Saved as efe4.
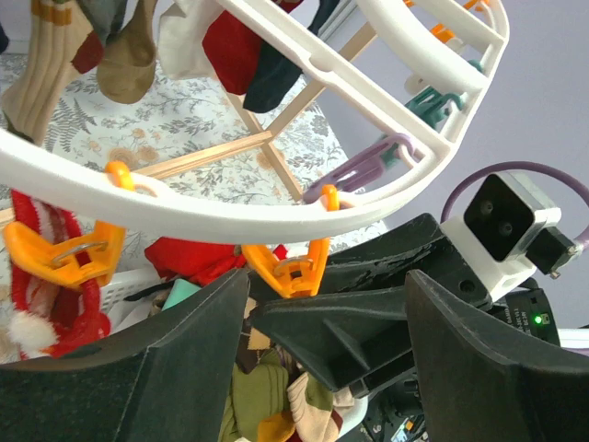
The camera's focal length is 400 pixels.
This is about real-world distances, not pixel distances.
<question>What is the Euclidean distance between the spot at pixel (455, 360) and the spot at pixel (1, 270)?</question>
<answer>The spot at pixel (1, 270) lies at a distance from the spot at pixel (455, 360) of about 21.1in.</answer>
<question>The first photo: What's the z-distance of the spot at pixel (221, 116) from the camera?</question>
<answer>The spot at pixel (221, 116) lies at roughly 30.3in from the camera.</answer>
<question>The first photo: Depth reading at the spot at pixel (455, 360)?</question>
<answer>The z-distance from the camera to the spot at pixel (455, 360) is 3.5in.</answer>
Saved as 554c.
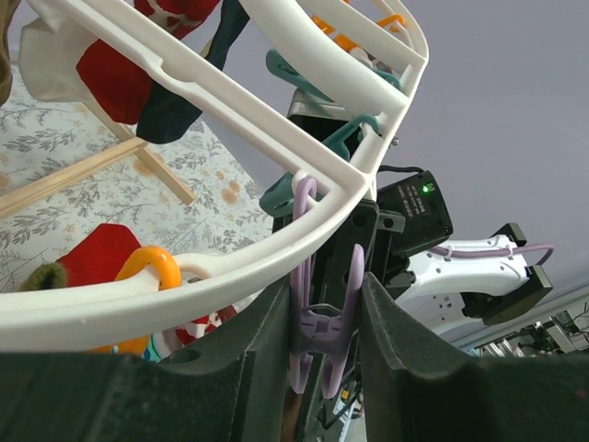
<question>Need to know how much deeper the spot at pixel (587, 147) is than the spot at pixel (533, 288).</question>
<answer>Along the optical axis, the spot at pixel (587, 147) is offset behind the spot at pixel (533, 288) by 10.5in.</answer>
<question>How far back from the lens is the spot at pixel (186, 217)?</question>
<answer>Along the camera's viewing axis, the spot at pixel (186, 217) is 29.2in out.</answer>
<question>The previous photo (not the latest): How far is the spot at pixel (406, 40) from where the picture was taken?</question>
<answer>From where the picture was taken, the spot at pixel (406, 40) is about 8.4in away.</answer>
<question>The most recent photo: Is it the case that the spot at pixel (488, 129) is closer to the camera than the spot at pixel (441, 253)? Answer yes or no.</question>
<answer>No.</answer>
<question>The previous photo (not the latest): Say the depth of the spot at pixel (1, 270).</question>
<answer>The estimated depth of the spot at pixel (1, 270) from the camera is 18.8in.</answer>
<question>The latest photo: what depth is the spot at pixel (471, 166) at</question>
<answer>From the lens, the spot at pixel (471, 166) is about 31.3in away.</answer>
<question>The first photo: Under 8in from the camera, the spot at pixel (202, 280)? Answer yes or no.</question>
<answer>No.</answer>
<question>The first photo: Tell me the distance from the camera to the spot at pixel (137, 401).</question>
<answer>Seen from the camera, the spot at pixel (137, 401) lies at a depth of 2.7in.</answer>
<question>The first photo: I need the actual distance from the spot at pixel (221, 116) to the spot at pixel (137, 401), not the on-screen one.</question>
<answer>The distance separating the spot at pixel (221, 116) and the spot at pixel (137, 401) is roughly 29.3in.</answer>
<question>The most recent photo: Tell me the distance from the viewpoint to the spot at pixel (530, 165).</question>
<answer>The distance between the lens and the spot at pixel (530, 165) is 29.6in.</answer>
